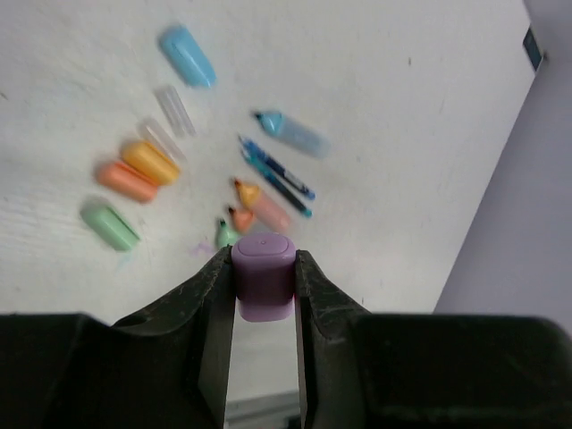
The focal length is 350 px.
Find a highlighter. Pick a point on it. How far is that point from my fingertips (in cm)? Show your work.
Where the fingertips would meet: at (266, 257), depth: about 14.9 cm
Highlighter: at (253, 197), depth: about 34.4 cm
Forward = object depth - fingertip depth = 34.4 - 14.9 = 19.5 cm
Right of the fingertips: about -2.0 cm
Down from the fingertips: about -3.7 cm
Straight-line distance = sqrt(forward^2 + right^2 + down^2) = sqrt(19.5^2 + (-2.0)^2 + (-3.7)^2) = 19.9 cm
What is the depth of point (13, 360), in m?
0.032
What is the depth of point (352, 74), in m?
0.389
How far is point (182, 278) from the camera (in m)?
0.339
